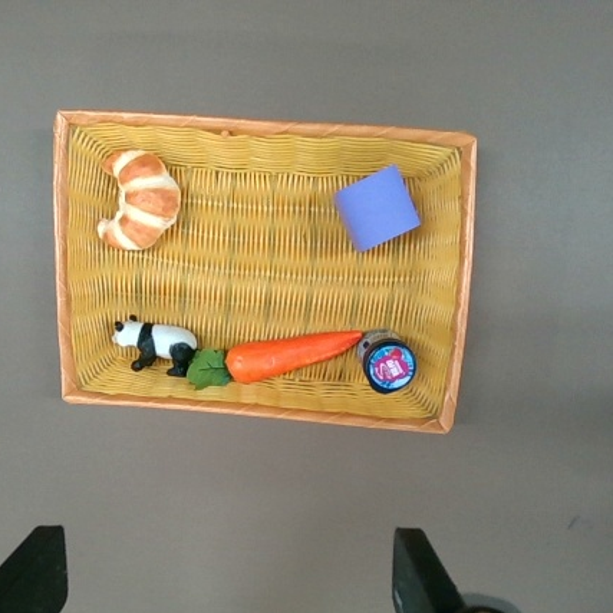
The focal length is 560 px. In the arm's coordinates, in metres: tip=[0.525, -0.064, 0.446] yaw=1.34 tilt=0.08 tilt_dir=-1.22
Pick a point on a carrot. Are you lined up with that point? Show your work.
Carrot: at (251, 362)
Where the gripper would land: (280, 358)
Offset right in the image ≈ -0.029 m
Offset up in the image ≈ -0.004 m
Image right, in the arm's axes = (cos(yaw), sin(yaw)) = (cos(1.34), sin(1.34)) = (0.229, 0.973)
Image up, in the arm's axes = (-sin(yaw), cos(yaw)) = (-0.973, 0.229)
Move = offset right × image right + offset up × image up = -0.029 × (0.229, 0.973) + (-0.004) × (-0.973, 0.229) = (-0.003, -0.029) m
New position = tip + move = (0.525, -0.064) + (-0.003, -0.029) = (0.522, -0.093) m
Distance to move = √((-0.003)² + (-0.029)²) = 0.029 m
Lined up (within 0.02 m)? 0.029 ≥ 0.02, so no
